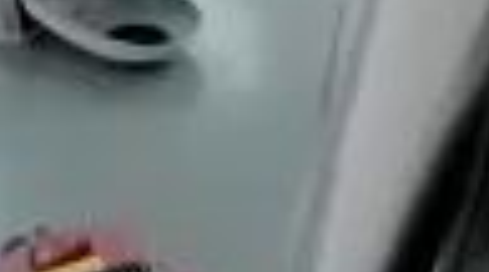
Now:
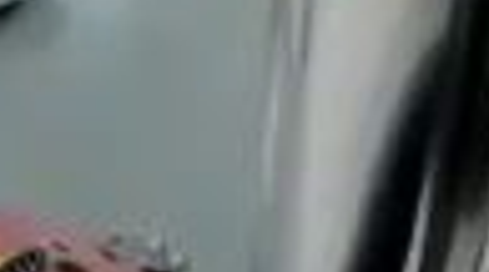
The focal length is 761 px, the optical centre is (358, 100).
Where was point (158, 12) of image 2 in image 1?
[289, 102]
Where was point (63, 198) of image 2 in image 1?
[159, 247]
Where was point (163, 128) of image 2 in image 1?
[268, 208]
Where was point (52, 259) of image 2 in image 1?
out of view
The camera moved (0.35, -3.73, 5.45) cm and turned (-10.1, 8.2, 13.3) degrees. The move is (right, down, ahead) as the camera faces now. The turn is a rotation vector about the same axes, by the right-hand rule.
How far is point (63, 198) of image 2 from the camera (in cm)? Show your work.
Match in image 1: (159, 247)
Lens distortion: too large to triangulate
Depth ≈ 117.6 cm
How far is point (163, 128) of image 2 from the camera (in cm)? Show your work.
Match in image 1: (268, 208)
Lens distortion: small
Without the rotation = (268, 208) rotated by (10.1, -8.2, -13.3) degrees = (170, 106)
Parallax in y = 106 - 128 = -22 px
Pixels from centre = 106 - 100 = 6 px
Depth = (focal length * move down - pixels from centre * move ahead) / parallax = (761 * (-3.73) - 6 * 5.45) / (-22) = (-2838.53 - 32.7) / (-22) = -2871.23 / (-22) = 130.5 cm
